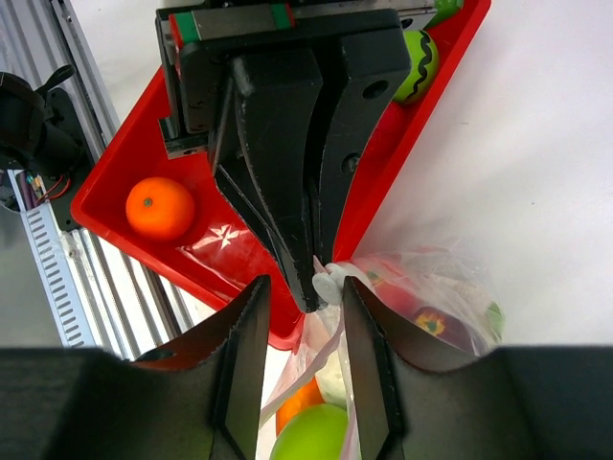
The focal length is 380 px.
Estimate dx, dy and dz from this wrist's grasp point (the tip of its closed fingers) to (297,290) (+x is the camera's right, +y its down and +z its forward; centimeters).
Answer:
(-0.4, 0.6, 2.2)

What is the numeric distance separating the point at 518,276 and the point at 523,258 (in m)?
0.022

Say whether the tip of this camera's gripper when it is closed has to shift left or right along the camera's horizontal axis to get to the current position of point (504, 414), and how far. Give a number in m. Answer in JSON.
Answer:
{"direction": "right", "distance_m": 0.020}

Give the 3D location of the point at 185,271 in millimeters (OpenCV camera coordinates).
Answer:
(-133, 40, 400)

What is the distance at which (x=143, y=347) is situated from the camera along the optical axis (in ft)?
1.469

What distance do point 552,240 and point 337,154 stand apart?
39.4cm

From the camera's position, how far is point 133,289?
1.515 feet

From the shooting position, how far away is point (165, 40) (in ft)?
0.304

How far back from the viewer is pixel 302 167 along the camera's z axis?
124mm

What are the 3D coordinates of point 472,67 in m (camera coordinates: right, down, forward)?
(0.202, -0.208, 0.463)

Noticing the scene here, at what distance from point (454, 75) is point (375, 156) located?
0.159 meters

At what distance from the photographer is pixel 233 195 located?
0.177 meters

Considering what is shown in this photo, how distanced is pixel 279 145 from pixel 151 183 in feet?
1.165

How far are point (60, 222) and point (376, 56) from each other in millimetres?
514

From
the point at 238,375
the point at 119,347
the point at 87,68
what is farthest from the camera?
the point at 87,68

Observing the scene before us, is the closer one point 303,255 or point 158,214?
point 303,255

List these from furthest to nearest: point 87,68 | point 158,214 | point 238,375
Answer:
1. point 87,68
2. point 158,214
3. point 238,375

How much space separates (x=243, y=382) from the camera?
89mm

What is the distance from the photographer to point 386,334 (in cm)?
8.7

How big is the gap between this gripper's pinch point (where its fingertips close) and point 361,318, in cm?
4.9

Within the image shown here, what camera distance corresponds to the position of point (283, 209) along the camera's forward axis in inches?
5.32

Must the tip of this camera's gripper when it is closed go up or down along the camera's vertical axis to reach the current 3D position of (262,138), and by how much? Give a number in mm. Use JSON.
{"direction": "up", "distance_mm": 47}

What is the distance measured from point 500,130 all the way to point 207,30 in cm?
44.7

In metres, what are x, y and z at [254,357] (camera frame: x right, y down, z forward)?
(-0.016, 0.034, 0.104)

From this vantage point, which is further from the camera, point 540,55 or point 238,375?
point 540,55

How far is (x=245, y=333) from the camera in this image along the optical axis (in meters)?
0.092

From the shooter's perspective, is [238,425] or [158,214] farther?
[158,214]
